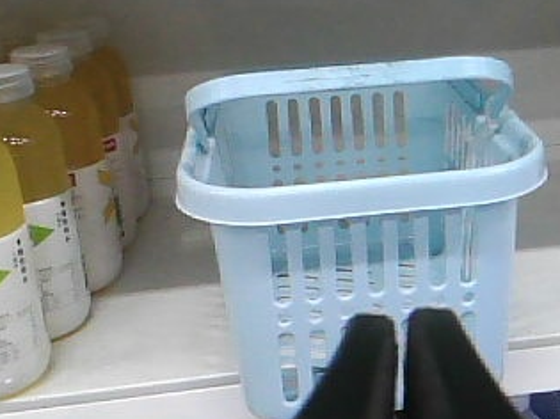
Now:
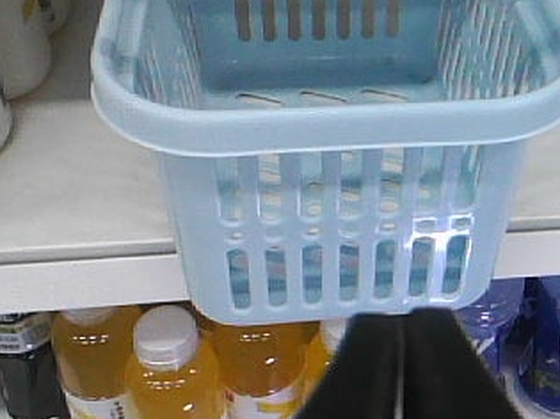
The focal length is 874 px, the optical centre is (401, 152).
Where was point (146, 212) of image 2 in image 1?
[205, 357]
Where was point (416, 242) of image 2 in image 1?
hidden
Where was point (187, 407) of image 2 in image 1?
out of view
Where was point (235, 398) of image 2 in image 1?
out of view
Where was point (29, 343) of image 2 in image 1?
out of view
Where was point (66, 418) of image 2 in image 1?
out of view
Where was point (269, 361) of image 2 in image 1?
out of view
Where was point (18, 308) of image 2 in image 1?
out of view
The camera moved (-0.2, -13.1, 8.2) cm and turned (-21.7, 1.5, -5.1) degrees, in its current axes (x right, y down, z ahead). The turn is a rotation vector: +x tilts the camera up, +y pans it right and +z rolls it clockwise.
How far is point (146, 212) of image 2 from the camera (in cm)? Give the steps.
In image 1: (205, 357)
Lens distortion: small
Corrected for the turn = (205, 357) rotated by (21.7, -1.5, 5.1) degrees = (181, 3)
Shift in y = 3 - 212 = -209 px
Pixels from centre = 3 - 152 = -149 px
Depth = (focal length * move down - pixels from centre * move ahead) / shift = (874 * (-13.1) - (-149) * 8.2) / (-209) = (-11449.4 - (-1221.8)) / (-209) = -10227.6 / (-209) = 48.9 cm
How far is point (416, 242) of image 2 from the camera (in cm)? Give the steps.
In image 1: hidden, so can't triangulate
Depth by eye ≈ 39.5 cm
